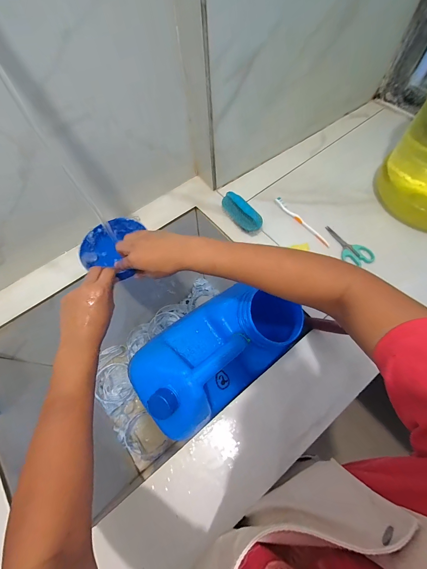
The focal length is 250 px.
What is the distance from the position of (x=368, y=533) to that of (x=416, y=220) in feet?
2.088

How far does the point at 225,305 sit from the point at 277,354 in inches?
5.05

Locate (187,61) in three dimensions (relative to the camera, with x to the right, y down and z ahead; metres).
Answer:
(-0.047, -0.401, 0.458)

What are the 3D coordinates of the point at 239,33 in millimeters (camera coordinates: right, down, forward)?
(46, -441, 449)

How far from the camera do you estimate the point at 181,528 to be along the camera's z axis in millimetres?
378

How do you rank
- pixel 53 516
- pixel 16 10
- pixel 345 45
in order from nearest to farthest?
pixel 53 516 → pixel 16 10 → pixel 345 45

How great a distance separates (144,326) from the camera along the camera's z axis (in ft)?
2.924

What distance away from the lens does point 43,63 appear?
0.363 m

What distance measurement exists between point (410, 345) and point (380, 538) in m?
0.141

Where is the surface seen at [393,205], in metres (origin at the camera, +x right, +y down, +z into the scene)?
(0.427, -0.188, 0.604)

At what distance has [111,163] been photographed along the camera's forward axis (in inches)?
20.67

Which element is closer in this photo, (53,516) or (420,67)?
(53,516)

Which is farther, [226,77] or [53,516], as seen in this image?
[226,77]

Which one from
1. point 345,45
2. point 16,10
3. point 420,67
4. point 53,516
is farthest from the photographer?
point 420,67

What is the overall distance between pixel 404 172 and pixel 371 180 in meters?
0.068

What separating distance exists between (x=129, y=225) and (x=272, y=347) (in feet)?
1.122

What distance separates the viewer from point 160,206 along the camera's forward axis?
65.5cm

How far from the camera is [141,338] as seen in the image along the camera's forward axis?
34.75 inches

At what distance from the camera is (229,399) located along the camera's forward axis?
0.456 m

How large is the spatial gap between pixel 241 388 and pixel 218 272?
9.57 inches

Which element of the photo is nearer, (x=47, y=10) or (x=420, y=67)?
(x=47, y=10)

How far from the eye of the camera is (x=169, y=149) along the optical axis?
59.1 cm

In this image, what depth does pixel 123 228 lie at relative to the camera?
1.547 ft
